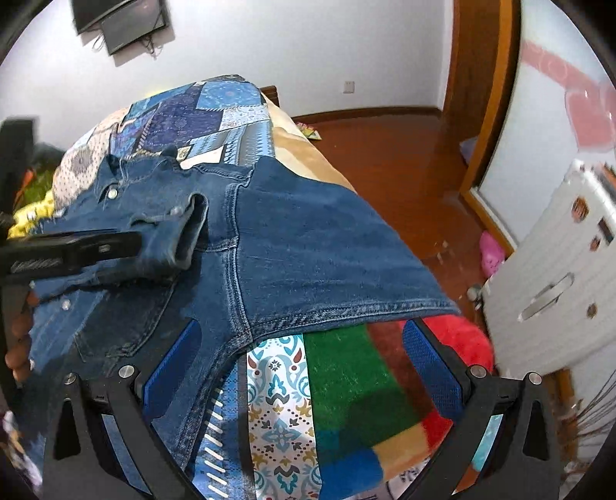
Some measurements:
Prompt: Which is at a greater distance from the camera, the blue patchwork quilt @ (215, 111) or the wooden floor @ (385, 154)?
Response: The wooden floor

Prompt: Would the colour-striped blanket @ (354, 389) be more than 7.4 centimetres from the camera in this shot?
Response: Yep

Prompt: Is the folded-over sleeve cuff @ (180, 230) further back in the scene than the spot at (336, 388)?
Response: Yep

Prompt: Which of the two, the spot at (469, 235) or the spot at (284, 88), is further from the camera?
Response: The spot at (284, 88)

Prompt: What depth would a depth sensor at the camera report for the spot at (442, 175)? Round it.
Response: Approx. 107 centimetres

